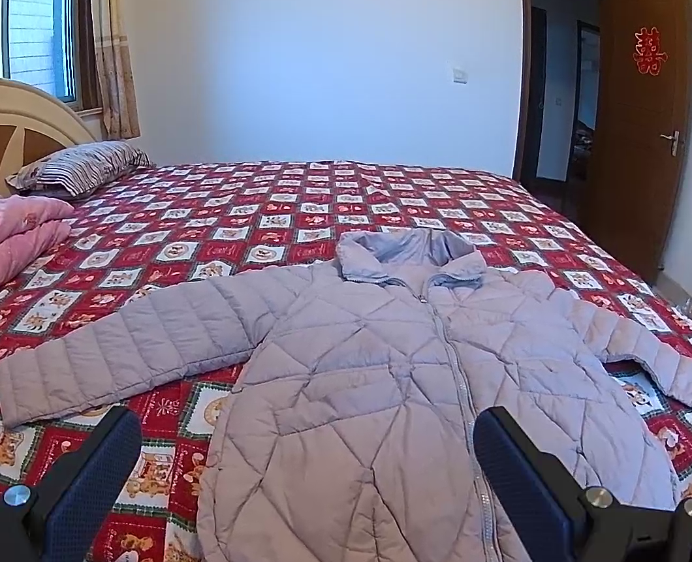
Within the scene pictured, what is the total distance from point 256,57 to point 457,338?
7.369 feet

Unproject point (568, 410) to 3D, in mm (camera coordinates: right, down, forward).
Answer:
(238, 132, 362)

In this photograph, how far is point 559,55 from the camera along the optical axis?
3486 millimetres

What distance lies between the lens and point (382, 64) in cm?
219.3

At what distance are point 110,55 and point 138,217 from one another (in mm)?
1327

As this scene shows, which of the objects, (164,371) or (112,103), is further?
(112,103)

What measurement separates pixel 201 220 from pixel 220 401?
0.66 m

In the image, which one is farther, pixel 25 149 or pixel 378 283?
pixel 25 149

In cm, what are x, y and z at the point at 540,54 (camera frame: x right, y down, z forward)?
(216.0, -242.9, 348.1)

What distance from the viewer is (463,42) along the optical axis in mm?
2141

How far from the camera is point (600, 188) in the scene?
8.421 feet

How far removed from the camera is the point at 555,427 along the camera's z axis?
347 mm

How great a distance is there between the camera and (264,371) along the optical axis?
1.432 feet

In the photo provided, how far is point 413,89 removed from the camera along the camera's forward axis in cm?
227.3

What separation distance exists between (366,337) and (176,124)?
7.507 feet

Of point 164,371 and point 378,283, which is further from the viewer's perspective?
point 378,283

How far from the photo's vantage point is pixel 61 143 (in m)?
1.37

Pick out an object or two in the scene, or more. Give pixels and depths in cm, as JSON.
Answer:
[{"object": "striped pillow", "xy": [80, 167], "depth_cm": 117.7}, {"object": "lilac quilted puffer jacket", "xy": [379, 405], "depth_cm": 38.4}, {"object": "bed", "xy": [366, 196], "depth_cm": 118.1}]
